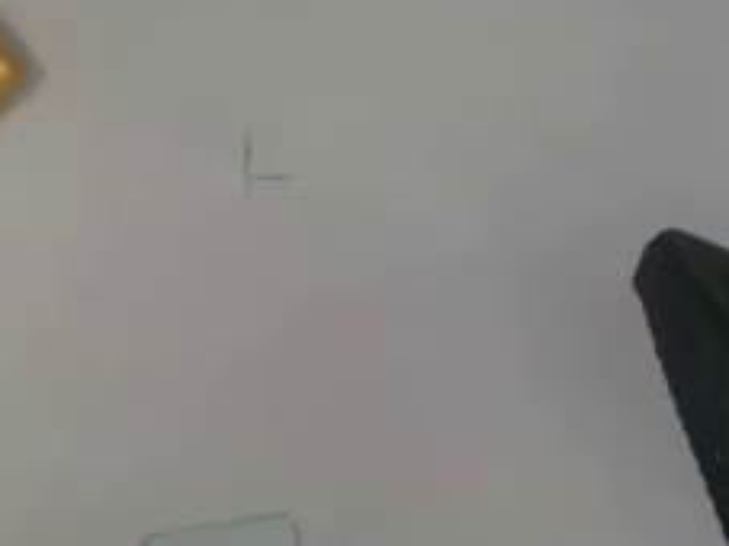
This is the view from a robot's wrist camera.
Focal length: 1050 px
### camera to the spot at pixel [473, 393] distance pls
(in mm) A rough figure will do. Tell me briefly.
The spot at pixel [473, 393] sits 331 millimeters from the camera.

### I'd like the distance from the camera to the spot at pixel [496, 370]. (in mm) A rough figure will do. Use a full sentence.
From the lens, the spot at pixel [496, 370] is about 330 millimeters away.

### Q: distance between the spot at pixel [104, 476] and the spot at pixel [293, 110]? (in mm) A rough figure will do. Use a full sentence.
Taking depth into account, the spot at pixel [104, 476] and the spot at pixel [293, 110] are 132 millimeters apart.

